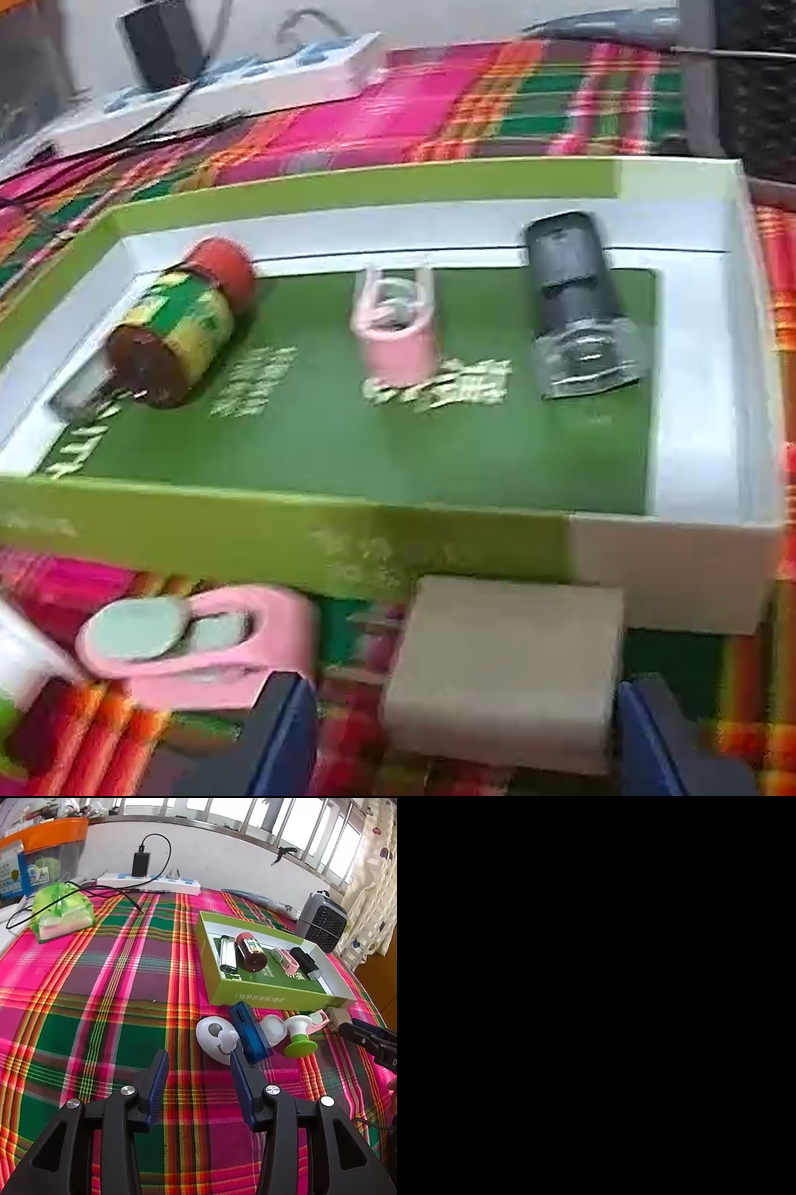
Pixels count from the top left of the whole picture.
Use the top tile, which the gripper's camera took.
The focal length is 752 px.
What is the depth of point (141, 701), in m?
0.151
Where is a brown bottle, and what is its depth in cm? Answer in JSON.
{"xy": [177, 318], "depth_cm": 20.8}
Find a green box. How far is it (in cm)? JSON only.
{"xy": [243, 526], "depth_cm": 15.1}
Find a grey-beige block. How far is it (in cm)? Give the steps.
Location: (507, 679)
Endpoints: (494, 767), (508, 581)
Apparent span = sqrt((508 - 494)^2 + (767 - 581)^2) = 187 px
Physical span: about 3.4 cm
Depth = focal length * physical span / apparent span = 752 * 3.4 / 187 = 13.7 cm
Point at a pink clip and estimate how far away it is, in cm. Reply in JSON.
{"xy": [396, 318], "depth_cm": 20.9}
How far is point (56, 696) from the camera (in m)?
0.160
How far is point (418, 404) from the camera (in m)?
0.203
